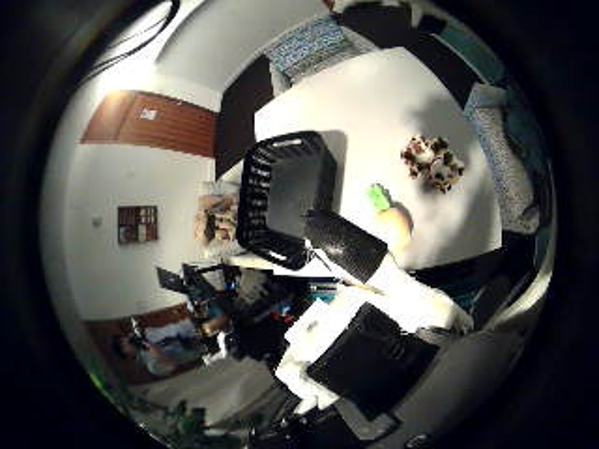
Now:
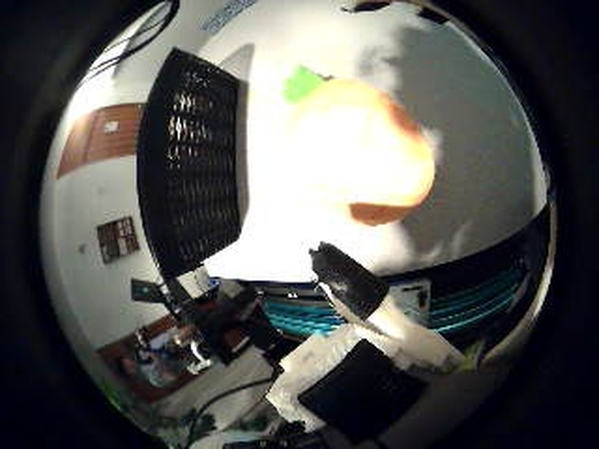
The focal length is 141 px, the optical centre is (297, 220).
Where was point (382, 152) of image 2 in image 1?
[399, 236]
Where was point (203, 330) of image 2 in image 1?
[234, 321]
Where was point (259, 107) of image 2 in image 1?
[350, 188]
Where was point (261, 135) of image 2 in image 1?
[349, 204]
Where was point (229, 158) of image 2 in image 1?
[330, 209]
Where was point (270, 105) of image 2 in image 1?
[357, 191]
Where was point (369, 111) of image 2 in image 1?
[399, 227]
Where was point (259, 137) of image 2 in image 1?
[348, 204]
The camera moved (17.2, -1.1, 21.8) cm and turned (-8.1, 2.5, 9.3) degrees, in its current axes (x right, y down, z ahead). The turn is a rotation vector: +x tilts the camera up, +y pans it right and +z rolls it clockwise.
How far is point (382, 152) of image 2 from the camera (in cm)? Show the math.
Same point in image 1: (399, 236)
Lens distortion: too large to triangulate
Depth ≈ 4.8 cm
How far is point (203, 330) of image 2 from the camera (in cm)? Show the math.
Same point in image 1: (234, 321)
Lens distortion: too large to triangulate
Depth ≈ 49.4 cm
